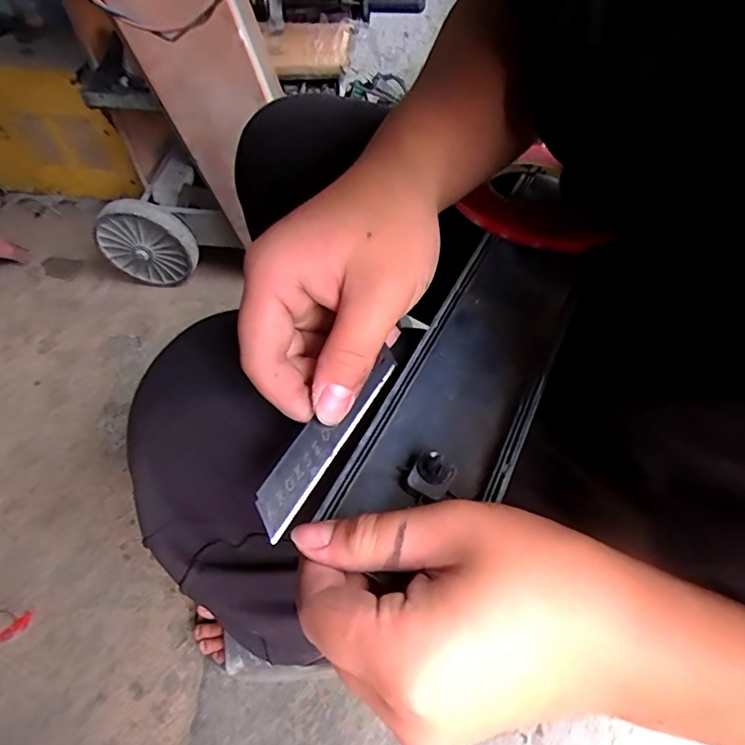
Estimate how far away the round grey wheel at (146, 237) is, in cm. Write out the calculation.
Edges: (95, 242), (196, 242)
Actual size ≈ 20.6 cm
Size in the image = 196 − 95 = 101 px
Focal length ≈ 520 px
Distance from the camera = focal length × actual size ÷ size in the image = 520 × 20.6 ÷ 101 = 106.1 cm
